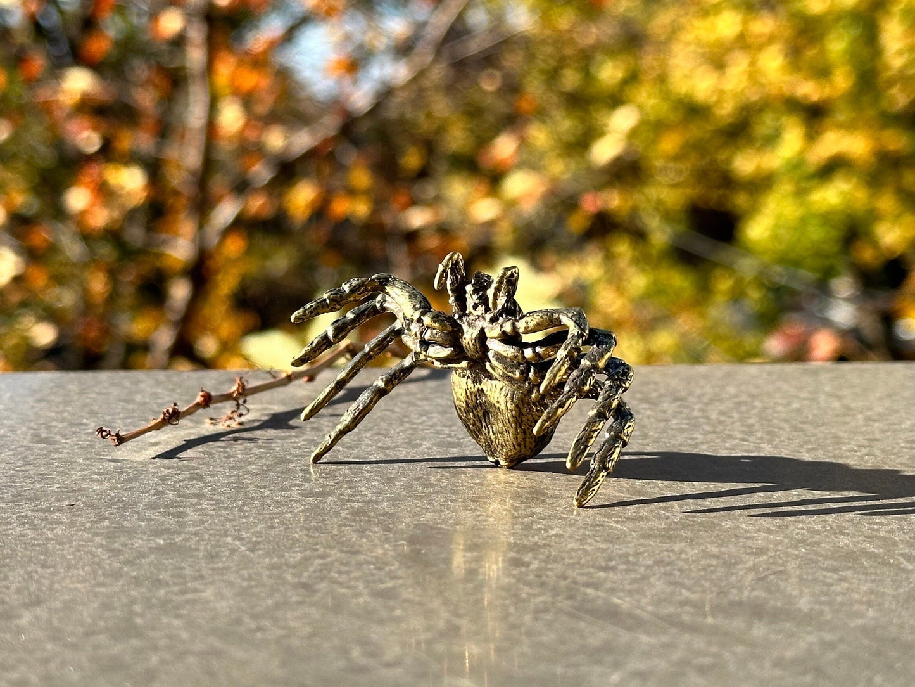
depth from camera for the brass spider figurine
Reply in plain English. It's about 0.177 metres away.
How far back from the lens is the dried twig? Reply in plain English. Around 0.207 metres.
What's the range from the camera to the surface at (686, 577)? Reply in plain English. The surface at (686, 577) sits about 0.152 metres away.
